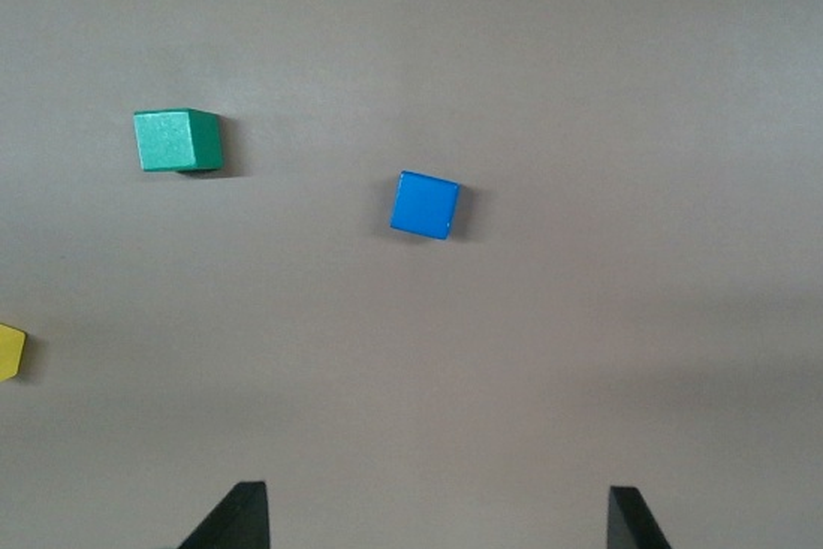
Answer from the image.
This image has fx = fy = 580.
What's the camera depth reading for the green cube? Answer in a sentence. The z-distance from the camera to the green cube is 48.6 centimetres.
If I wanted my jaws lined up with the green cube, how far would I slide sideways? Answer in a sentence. The lateral shift required before the jaws line up with the green cube is 24.4 centimetres to the left.
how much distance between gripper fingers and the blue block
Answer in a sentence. The blue block is located 32.9 centimetres from the end effector's fingertips.
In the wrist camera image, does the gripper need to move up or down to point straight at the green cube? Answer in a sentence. In this camera frame, the fingers aim at the green cube once they move up.
